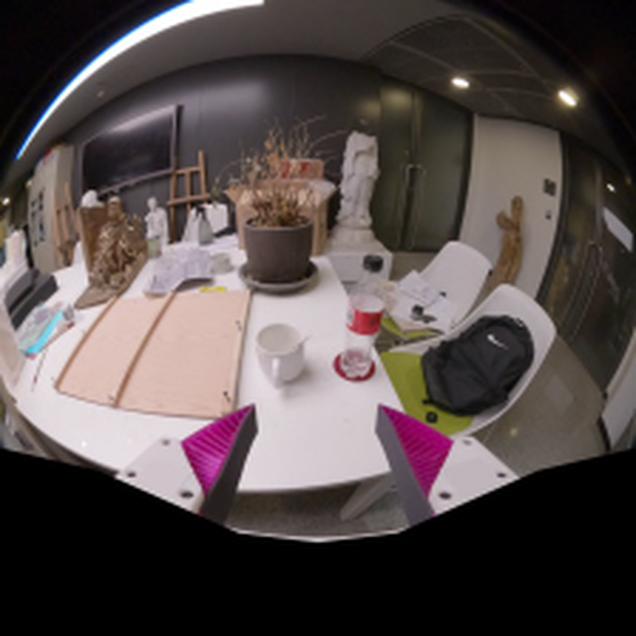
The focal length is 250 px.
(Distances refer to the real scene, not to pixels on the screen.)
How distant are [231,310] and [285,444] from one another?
422 millimetres

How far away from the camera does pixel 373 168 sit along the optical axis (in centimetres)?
207.5

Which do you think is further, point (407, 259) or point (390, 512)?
point (407, 259)

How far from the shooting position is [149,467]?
0.214 ft

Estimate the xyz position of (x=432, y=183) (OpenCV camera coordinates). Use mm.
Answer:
(1641, -1931, 2932)

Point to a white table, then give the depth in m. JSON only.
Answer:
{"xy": [319, 413], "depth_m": 0.420}

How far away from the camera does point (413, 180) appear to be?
286.8 centimetres

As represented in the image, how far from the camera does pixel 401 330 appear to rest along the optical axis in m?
1.080

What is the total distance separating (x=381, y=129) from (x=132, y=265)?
309.9 centimetres

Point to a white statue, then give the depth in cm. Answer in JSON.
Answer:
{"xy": [359, 180], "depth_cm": 214.6}

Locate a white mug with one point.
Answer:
(279, 353)

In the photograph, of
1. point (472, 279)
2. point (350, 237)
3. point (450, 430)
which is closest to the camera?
point (450, 430)

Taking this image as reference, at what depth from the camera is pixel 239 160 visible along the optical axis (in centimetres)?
217.2

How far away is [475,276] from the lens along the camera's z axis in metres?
1.084

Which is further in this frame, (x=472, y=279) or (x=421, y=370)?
(x=472, y=279)

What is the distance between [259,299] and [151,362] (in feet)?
1.201

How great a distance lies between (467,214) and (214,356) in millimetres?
4219

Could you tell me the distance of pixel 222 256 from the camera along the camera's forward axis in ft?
2.822

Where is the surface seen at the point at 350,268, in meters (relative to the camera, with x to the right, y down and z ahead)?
(0.307, -0.477, 2.411)

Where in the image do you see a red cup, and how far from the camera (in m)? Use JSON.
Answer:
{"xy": [367, 308], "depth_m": 0.385}

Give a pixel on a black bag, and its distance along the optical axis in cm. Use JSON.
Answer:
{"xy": [478, 364], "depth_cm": 71.3}

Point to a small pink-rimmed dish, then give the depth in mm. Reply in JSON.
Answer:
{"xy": [342, 370], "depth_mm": 510}

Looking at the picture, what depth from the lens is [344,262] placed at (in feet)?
7.752
